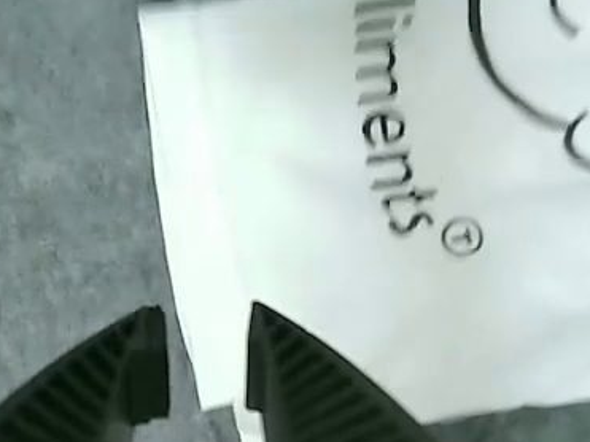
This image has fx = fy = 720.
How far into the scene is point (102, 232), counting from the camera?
235 millimetres
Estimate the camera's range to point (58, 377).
103 millimetres
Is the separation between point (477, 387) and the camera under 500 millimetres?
yes
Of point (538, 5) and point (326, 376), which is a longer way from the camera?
point (538, 5)
